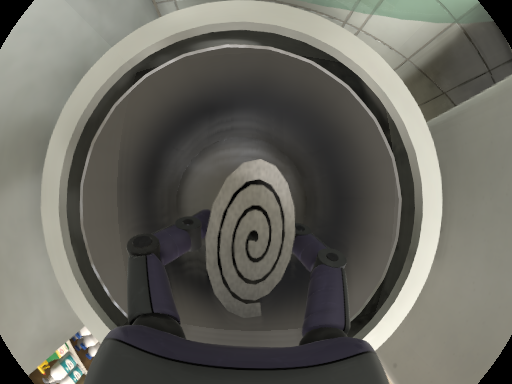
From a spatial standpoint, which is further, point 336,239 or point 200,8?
point 336,239

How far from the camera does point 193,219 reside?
0.363ft

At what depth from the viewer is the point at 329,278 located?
70 mm

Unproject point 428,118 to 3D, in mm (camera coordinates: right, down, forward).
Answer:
(512, -218, 311)

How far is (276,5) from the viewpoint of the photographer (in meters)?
0.08

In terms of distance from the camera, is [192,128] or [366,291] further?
[192,128]

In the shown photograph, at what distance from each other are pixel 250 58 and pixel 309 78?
0.162 ft

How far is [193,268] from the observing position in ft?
0.78

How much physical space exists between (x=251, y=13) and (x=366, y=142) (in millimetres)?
135

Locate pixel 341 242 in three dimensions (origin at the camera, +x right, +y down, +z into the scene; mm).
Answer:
(97, 57, 178)

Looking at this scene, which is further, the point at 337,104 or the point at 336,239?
the point at 336,239

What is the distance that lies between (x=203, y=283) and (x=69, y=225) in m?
0.18

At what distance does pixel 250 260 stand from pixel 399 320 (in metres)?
0.14

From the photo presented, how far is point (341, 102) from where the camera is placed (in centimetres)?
11.9

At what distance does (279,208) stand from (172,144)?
19.5cm

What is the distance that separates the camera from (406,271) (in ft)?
0.28

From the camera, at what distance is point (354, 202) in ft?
0.55

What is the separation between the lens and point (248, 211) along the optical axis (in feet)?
0.23

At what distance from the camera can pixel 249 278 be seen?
0.07m

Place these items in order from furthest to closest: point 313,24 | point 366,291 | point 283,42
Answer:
1. point 283,42
2. point 366,291
3. point 313,24

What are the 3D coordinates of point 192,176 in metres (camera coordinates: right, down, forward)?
(-0.115, -0.028, 0.305)

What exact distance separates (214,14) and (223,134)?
0.694ft

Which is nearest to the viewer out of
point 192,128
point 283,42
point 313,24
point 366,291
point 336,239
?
point 313,24
